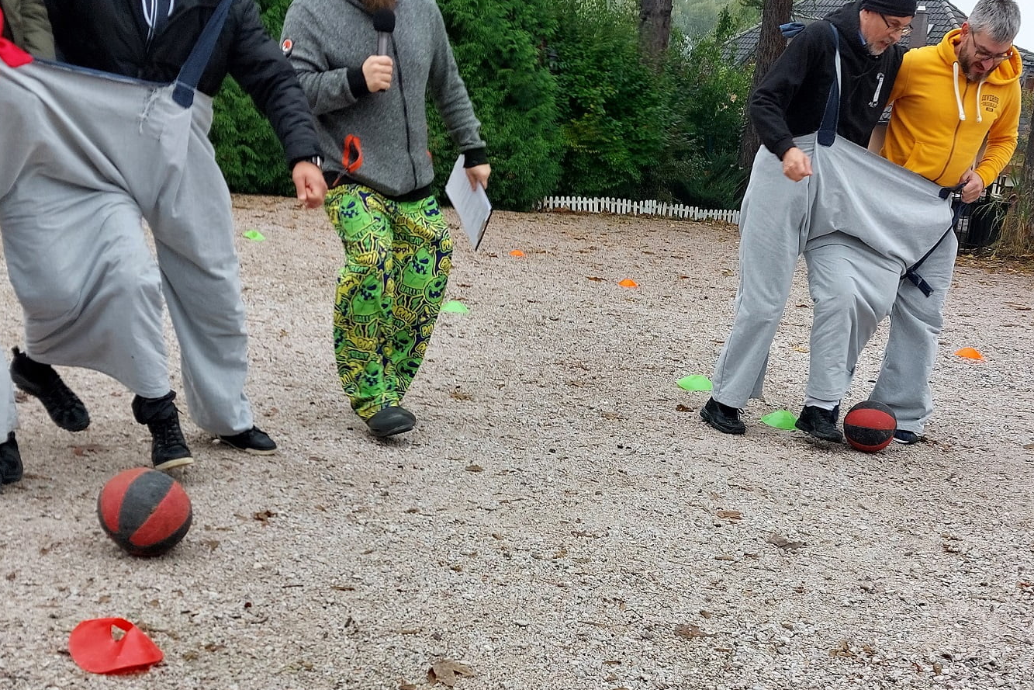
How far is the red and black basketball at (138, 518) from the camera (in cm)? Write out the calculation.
Edges: (97, 512), (191, 512)
Real size: about 29.9 cm
Size in the image = 191 - 97 = 94 px
Focal length: about 1270 px
Distance from the camera = focal length * real size / size in the image = 1270 * 29.9 / 94 = 404.0 cm
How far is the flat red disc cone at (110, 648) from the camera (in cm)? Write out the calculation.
Edges: (68, 651), (159, 647)
Real size: about 24.5 cm
Size in the image = sqrt((159 - 68)^2 + (651 - 647)^2) = 91 px
Distance from the camera = focal length * real size / size in the image = 1270 * 24.5 / 91 = 341.9 cm
